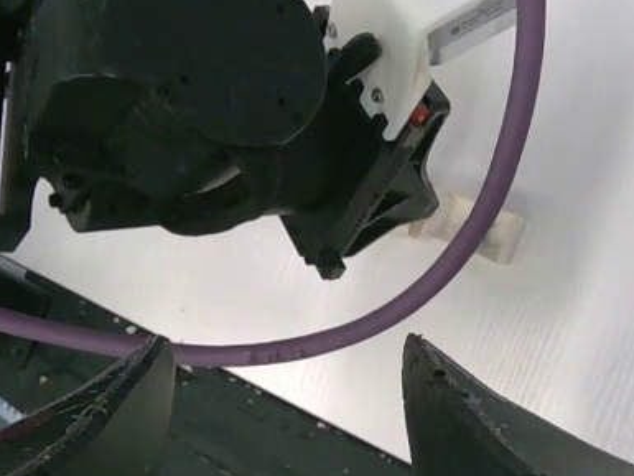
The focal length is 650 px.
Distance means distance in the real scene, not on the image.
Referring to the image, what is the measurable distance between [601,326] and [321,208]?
18.3 centimetres

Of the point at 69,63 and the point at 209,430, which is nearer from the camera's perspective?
the point at 69,63

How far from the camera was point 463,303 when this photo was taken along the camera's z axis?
0.394 meters

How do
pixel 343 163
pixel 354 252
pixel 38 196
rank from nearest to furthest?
pixel 343 163 < pixel 354 252 < pixel 38 196

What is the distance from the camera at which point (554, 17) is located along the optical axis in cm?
39.9

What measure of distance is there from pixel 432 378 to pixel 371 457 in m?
0.308

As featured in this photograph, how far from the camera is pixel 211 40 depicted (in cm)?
15.9

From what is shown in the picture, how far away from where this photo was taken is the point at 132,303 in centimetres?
52.1

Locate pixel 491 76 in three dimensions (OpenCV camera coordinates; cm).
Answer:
(11.0, -10.1, 41.1)

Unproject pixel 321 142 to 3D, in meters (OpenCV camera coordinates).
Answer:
(0.002, -0.038, 0.257)

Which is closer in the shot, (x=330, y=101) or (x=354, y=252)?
(x=330, y=101)

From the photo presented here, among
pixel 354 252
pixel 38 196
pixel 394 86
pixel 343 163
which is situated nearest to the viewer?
pixel 394 86

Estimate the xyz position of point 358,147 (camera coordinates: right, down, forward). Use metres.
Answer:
(0.016, -0.036, 0.261)

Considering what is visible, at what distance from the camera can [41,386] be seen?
546mm

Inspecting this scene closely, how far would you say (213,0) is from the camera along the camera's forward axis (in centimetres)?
16.2

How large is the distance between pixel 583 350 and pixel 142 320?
0.328 metres

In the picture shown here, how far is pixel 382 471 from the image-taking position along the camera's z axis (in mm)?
398

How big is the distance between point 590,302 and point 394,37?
21.4cm

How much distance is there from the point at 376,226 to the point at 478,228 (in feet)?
0.527

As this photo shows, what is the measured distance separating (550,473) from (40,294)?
565mm

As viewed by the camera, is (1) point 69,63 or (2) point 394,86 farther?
(2) point 394,86

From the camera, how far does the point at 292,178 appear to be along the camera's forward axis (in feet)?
0.836

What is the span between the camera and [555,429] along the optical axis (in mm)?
93
